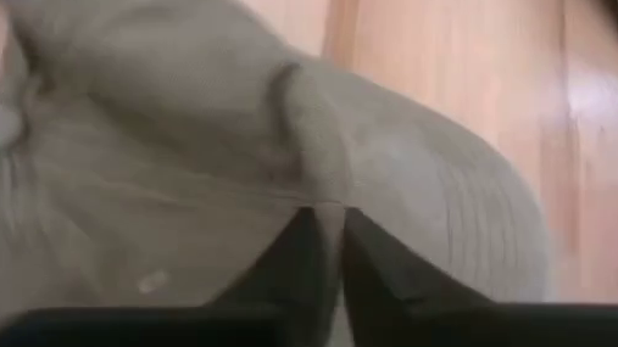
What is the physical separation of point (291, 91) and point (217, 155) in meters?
0.036

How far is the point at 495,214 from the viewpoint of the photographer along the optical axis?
0.418 ft

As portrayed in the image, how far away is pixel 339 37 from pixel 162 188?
10.4 cm

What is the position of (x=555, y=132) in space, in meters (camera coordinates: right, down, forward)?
(0.125, -0.021, 0.205)

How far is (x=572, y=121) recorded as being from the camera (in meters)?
0.210

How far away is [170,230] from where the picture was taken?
0.139 meters

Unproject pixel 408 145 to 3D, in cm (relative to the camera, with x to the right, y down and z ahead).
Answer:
(3.3, -0.9, 13.4)

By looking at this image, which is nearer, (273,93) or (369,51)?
(273,93)

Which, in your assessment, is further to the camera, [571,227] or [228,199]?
[571,227]

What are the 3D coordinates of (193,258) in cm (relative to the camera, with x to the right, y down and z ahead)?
(-4.1, 3.0, 13.8)

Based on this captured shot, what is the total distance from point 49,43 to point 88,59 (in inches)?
0.63

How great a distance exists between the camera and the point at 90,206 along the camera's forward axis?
0.133 meters

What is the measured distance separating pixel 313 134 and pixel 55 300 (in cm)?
10.0

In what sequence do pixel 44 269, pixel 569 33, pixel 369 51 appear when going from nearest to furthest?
pixel 44 269 → pixel 369 51 → pixel 569 33

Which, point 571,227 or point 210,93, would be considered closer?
point 210,93

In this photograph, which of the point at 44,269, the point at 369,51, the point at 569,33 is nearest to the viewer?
the point at 44,269

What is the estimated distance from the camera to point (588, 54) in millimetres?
226

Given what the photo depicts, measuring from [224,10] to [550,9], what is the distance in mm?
185

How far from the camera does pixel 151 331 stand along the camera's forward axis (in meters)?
0.035

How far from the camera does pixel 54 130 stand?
0.134m

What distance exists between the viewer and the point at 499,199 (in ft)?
0.426

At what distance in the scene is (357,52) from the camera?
0.598 ft

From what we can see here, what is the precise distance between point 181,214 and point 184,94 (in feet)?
0.143
